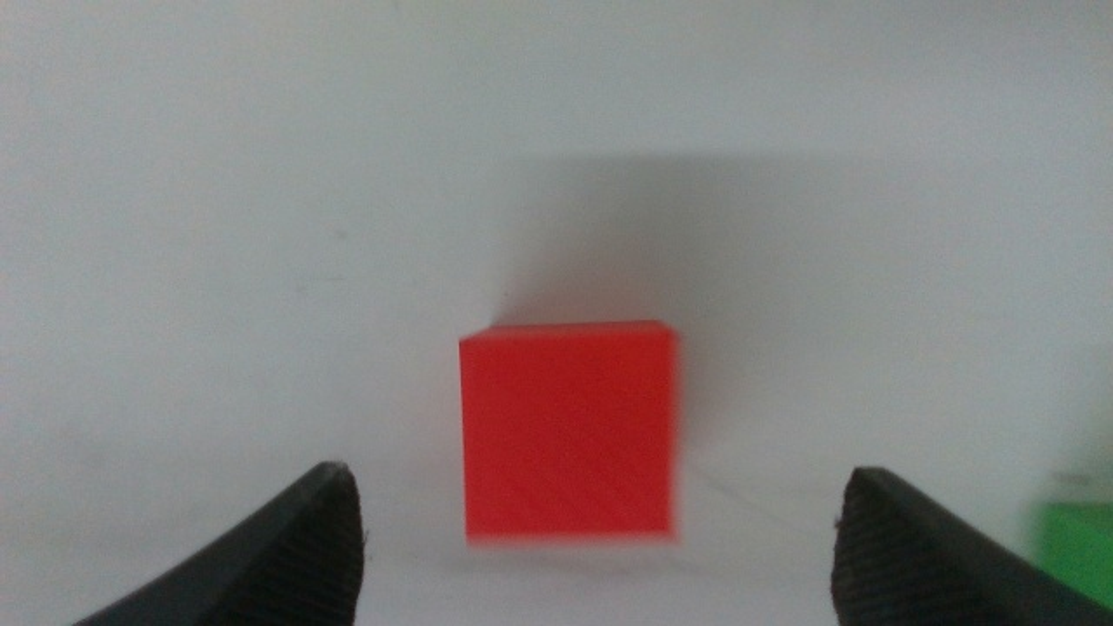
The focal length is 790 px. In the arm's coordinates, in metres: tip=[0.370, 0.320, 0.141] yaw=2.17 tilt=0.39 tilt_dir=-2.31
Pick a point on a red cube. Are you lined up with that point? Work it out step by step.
Red cube: at (569, 383)
Spot straight below the gripper: (612, 455)
Error right in the image ≈ -0.010 m
Error up in the image ≈ 0.017 m
Image right, in the arm's axes = (cos(yaw), sin(yaw)) = (cos(2.17), sin(2.17)) = (-0.564, 0.826)
Image up, in the arm's axes = (-sin(yaw), cos(yaw)) = (-0.826, -0.564)
Move = error right × image right + error up × image up = -0.010 × (-0.564, 0.826) + 0.017 × (-0.826, -0.564) = (-0.008, -0.018) m
Target = tip + move = (0.370, 0.320) + (-0.008, -0.018) = (0.362, 0.302) m
Distance to move = √((-0.008)² + (-0.018)²) = 0.01970 m
Lined up (within 0.02 m)? 0.01970 < 0.02, so yes
